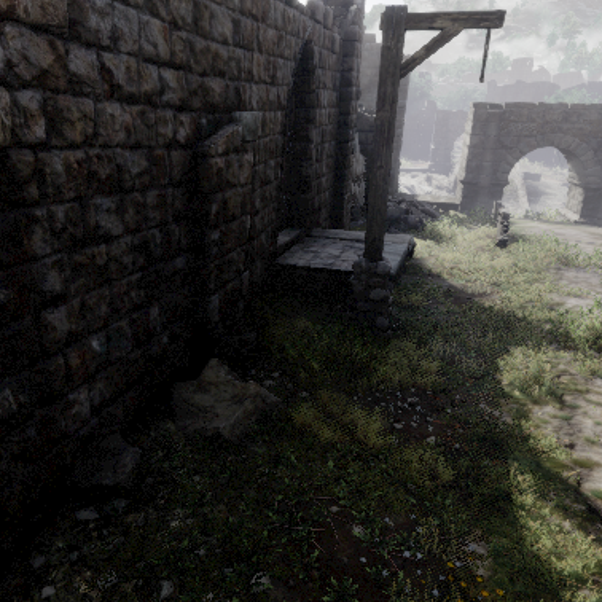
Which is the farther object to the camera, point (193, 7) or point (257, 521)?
point (193, 7)

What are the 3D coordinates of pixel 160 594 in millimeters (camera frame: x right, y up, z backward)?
(-1050, -2169, -3736)

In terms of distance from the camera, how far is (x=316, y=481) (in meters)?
4.97

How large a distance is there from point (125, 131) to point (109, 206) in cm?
74

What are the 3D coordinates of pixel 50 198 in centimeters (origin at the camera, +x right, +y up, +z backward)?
(-197, 81, -381)

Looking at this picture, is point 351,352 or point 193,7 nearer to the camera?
point 193,7

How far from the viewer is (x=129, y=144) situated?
4736mm

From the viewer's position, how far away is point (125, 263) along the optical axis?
493 centimetres

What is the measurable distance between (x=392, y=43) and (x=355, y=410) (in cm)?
495

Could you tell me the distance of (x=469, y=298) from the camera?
10.6m

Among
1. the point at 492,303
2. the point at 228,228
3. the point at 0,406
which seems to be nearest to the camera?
the point at 0,406

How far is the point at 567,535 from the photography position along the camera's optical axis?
4312 mm

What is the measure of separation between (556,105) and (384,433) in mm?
24807

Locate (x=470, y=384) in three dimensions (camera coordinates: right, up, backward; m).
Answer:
(2.24, -1.11, -7.10)

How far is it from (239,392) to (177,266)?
168cm

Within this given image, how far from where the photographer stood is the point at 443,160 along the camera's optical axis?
2202 inches

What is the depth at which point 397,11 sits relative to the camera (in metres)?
6.92

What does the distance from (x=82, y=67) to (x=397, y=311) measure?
7.05m

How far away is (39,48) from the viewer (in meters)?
3.51

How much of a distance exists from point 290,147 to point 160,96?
6.15m

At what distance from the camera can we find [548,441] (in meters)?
5.60

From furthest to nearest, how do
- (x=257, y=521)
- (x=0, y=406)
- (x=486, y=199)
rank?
1. (x=486, y=199)
2. (x=257, y=521)
3. (x=0, y=406)

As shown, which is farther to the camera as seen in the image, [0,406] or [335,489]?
[335,489]
